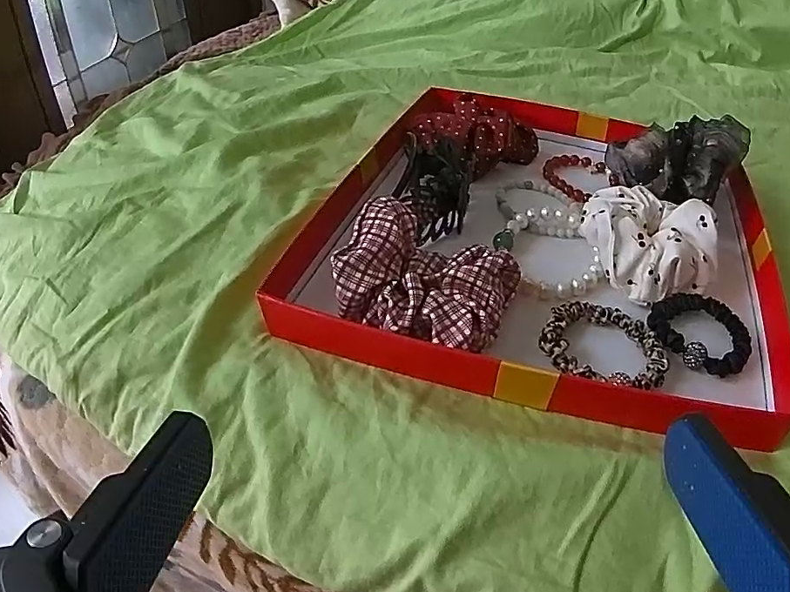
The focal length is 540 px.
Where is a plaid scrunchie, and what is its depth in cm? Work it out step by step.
Location: (451, 301)
Opposite edges: (344, 246), (500, 316)
Apparent size = √((500 − 344)² + (316 − 246)²) = 171 px
True size ≈ 8.0 cm
Distance from the camera = focal length × true size / apparent size = 540 × 8.0 / 171 = 25.3 cm
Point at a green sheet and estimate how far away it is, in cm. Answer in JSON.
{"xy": [563, 576], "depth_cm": 17.0}
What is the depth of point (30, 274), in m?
0.300
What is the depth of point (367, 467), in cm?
20.5
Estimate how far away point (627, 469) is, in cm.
18.9
